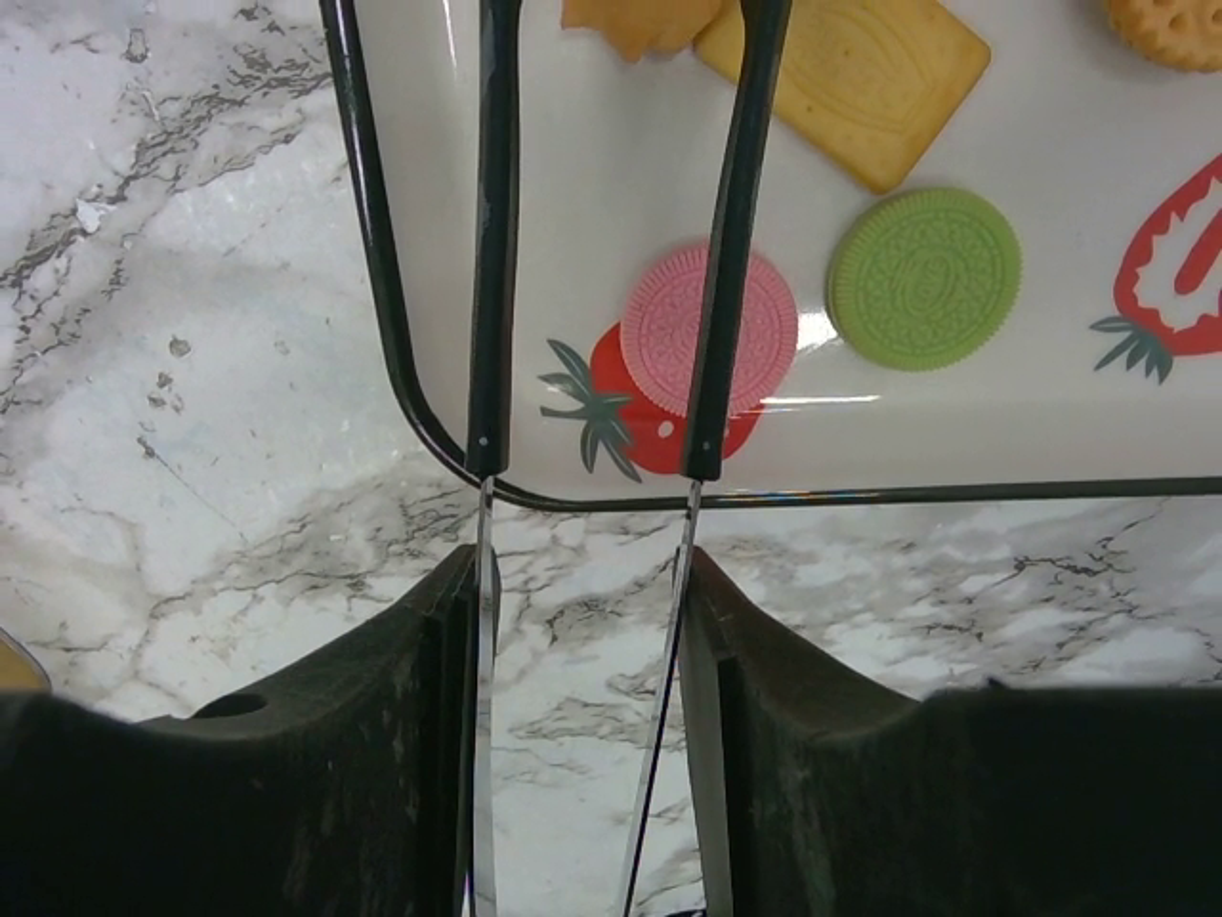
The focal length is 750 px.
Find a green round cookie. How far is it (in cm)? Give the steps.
Location: (923, 276)
Opposite edges: (829, 279), (1018, 279)
Apparent span = 1018 - 829 = 189 px
Actual span ~ 4.5 cm
Distance = focal length * actual span / apparent span = 750 * 4.5 / 189 = 17.9 cm
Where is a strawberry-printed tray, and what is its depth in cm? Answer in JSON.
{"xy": [1093, 144], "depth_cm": 17.1}
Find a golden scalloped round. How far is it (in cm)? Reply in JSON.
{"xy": [1177, 33], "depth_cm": 14.6}
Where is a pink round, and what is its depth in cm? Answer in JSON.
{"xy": [659, 329], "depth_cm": 19.0}
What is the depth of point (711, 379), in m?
0.121
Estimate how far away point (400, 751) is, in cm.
7.7
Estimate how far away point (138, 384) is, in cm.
20.8
